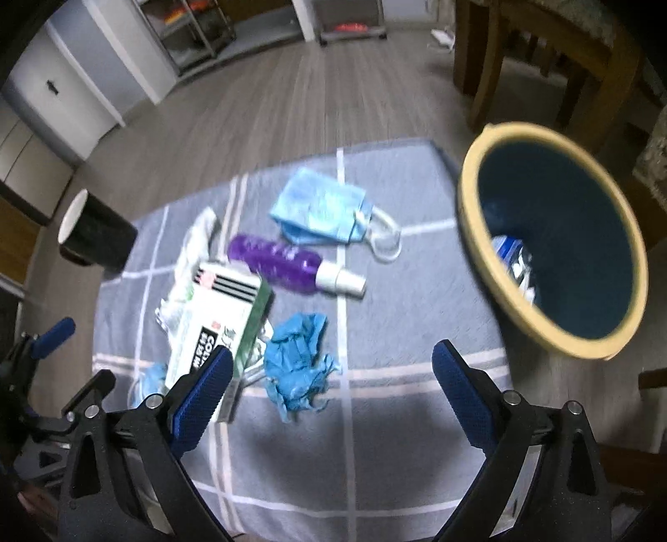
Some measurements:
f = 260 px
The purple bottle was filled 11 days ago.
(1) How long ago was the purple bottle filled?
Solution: 11 days ago
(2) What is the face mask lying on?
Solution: The checked grey cloth
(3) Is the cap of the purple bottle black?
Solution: No, it's white.
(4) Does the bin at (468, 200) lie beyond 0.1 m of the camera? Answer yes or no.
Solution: yes
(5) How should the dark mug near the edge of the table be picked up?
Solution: Grip it gently by its sides and lift it straight up, keeping it level in case there is something inside.
